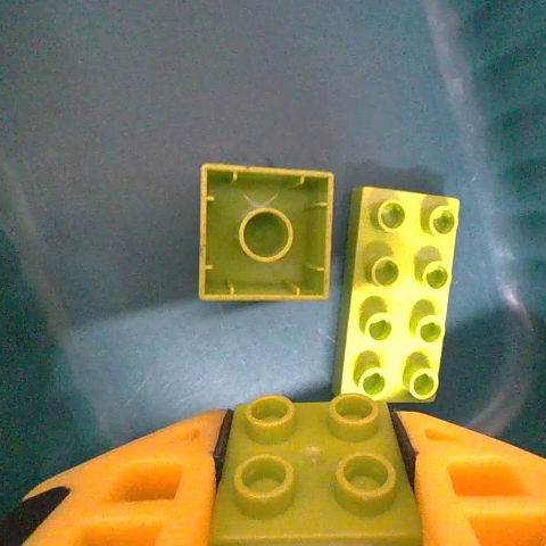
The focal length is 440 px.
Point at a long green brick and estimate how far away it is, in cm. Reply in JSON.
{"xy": [398, 294], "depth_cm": 12.9}
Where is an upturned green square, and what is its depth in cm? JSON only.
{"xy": [265, 231], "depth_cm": 11.5}
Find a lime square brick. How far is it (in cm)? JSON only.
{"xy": [312, 461], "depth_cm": 7.8}
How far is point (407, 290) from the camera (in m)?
0.130
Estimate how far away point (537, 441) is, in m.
0.135
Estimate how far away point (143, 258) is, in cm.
12.1
